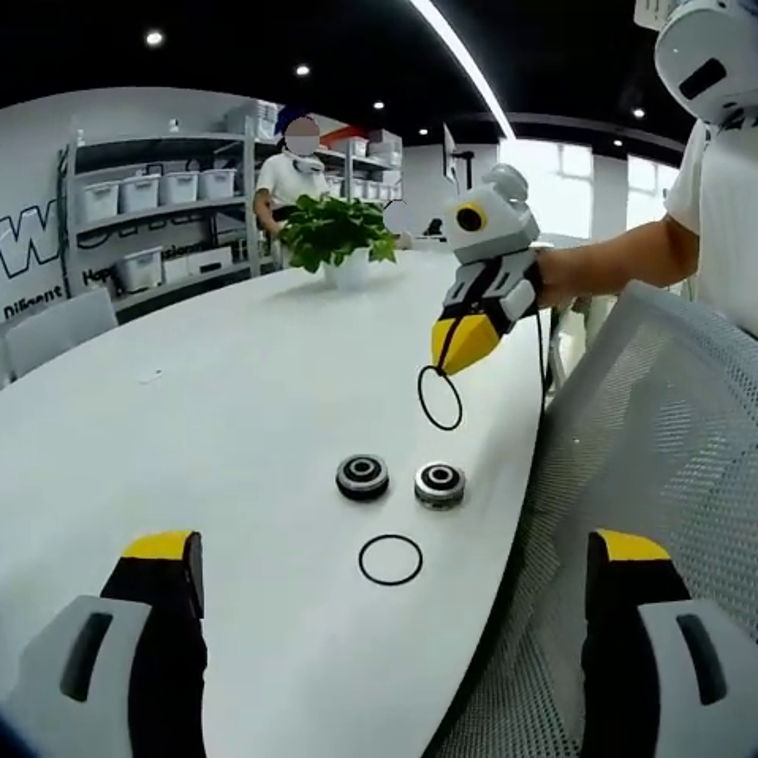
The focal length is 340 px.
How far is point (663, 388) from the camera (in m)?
0.192
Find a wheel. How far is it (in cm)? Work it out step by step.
Position in the image: (363, 478)
Edge pixels: (336, 477), (388, 477)
Apparent span = 388 − 336 = 52 px
Physical span ≈ 4.3 cm
Distance = focal length × physical span / apparent span = 340 × 4.3 / 52 = 28.1 cm
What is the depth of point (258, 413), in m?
0.377
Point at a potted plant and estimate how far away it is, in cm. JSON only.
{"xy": [333, 234], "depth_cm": 88.0}
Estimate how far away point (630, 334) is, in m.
0.271
